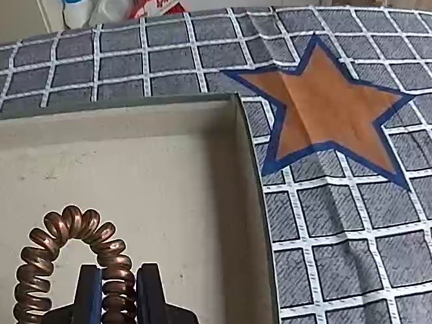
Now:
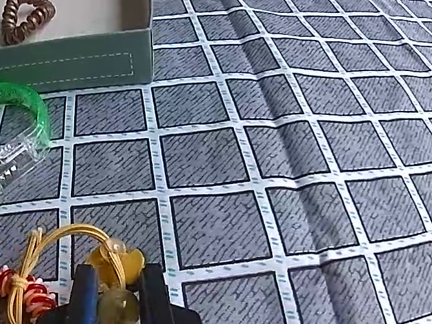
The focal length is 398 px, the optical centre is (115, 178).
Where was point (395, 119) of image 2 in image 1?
out of view
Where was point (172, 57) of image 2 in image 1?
out of view
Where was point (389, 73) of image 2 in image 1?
out of view
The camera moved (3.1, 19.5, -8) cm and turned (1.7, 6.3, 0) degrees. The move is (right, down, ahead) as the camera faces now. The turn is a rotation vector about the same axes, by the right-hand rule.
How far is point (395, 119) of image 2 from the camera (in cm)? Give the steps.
In image 1: out of view, so can't triangulate
Depth ≈ 18.9 cm
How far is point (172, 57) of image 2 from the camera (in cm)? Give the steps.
In image 1: out of view, so can't triangulate
Depth ≈ 24.1 cm
